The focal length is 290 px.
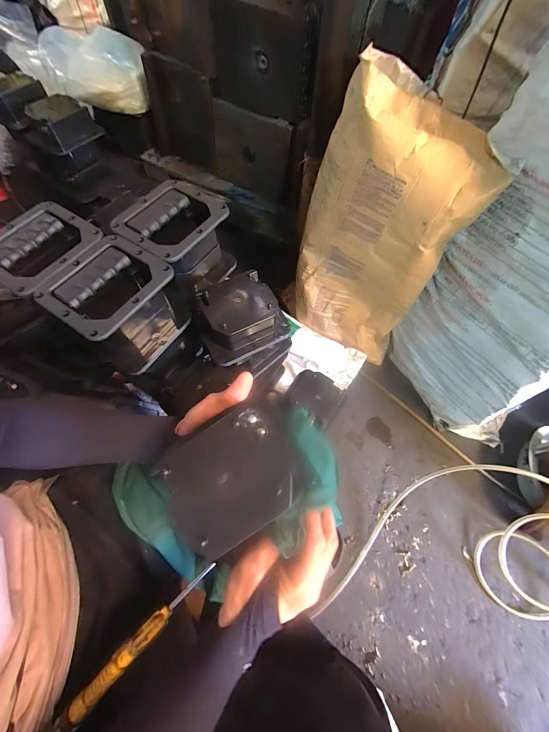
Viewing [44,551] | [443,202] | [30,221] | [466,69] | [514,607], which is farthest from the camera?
[514,607]

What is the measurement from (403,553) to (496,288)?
0.661 meters

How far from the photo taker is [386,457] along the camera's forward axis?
80.1 centimetres

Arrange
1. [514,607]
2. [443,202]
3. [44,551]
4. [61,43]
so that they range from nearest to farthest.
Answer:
[44,551] < [443,202] < [514,607] < [61,43]

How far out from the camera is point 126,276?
0.469 m

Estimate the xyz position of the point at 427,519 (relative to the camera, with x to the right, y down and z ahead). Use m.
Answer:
(0.411, 0.411, 0.778)

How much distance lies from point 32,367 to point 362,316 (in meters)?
0.847

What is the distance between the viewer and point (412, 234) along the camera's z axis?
22.76 inches

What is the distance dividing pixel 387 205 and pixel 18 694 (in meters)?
0.834

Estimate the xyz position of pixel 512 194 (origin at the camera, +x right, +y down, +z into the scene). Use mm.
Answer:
(415, -299, 506)

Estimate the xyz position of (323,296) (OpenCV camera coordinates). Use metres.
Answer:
(0.144, -0.203, 0.847)

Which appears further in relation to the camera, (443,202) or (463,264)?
(463,264)

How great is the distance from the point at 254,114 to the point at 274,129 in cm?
9.5

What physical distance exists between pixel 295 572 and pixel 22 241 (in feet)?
1.906

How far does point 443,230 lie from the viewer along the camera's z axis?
54.2 cm

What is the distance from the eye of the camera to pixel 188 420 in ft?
1.110

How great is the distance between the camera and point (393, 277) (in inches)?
26.92

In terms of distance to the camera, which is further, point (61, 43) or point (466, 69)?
point (61, 43)

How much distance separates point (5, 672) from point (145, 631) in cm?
12.8

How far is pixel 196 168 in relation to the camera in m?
1.264

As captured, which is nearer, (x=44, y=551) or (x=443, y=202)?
(x=44, y=551)

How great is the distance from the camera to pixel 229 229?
1.210 metres

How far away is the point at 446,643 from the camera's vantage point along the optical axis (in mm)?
651
